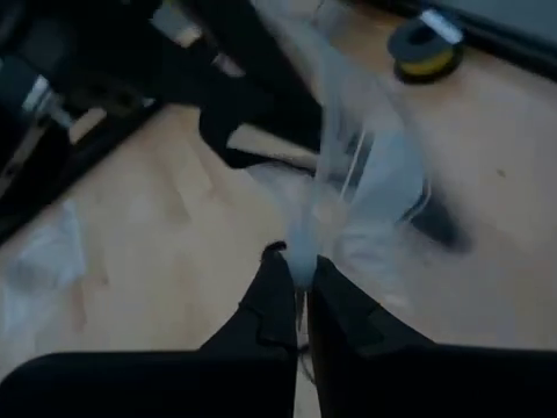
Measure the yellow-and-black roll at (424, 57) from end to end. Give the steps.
Real size ~ 6.9 cm
Opposite edges: (390, 37), (449, 72)
Size in pixels = sqrt((449 - 390)**2 + (72 - 37)**2) = 69 px
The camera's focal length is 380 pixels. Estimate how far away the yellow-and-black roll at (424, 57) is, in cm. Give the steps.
Distance = focal length * real size / size in pixels = 380 * 6.9 / 69 = 38.0 cm
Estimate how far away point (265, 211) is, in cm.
39.5
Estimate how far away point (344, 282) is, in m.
0.084
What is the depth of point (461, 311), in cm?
26.3
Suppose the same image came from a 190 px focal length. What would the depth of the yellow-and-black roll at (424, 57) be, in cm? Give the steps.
Distance = focal length * real size / size in pixels = 190 * 6.9 / 69 = 19.0 cm
